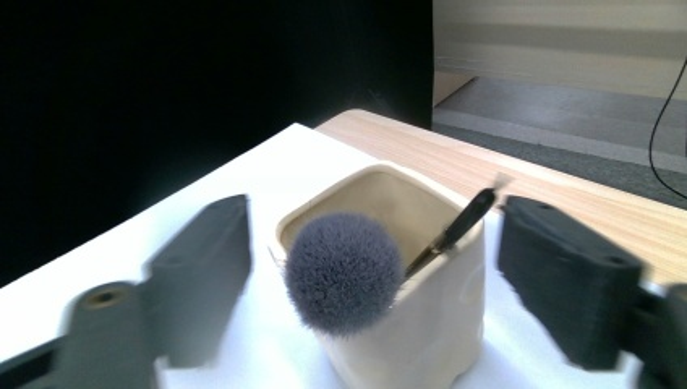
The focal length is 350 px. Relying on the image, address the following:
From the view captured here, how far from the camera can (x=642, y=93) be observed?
42.04 inches

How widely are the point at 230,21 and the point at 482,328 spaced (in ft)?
2.73

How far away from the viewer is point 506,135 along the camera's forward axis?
4.995 ft

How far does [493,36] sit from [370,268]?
1489 millimetres

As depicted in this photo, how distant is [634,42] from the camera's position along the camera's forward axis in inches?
40.12

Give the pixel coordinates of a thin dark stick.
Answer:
(457, 227)

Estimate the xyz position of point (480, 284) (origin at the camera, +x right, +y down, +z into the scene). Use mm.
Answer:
(61, 40, 156)

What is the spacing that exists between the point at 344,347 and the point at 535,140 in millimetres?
1554

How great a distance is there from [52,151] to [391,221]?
772mm

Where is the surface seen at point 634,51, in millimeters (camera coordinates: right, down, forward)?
(858, -420, 1030)

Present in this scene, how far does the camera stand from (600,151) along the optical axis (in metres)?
1.30

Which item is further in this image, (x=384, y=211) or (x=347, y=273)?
(x=384, y=211)

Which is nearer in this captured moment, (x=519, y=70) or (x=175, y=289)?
(x=175, y=289)

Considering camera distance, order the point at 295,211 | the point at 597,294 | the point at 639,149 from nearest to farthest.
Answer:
1. the point at 597,294
2. the point at 295,211
3. the point at 639,149

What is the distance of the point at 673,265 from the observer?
0.24 meters

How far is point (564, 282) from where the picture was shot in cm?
7.2

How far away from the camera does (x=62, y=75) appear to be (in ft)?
2.15

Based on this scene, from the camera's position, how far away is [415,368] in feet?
0.51
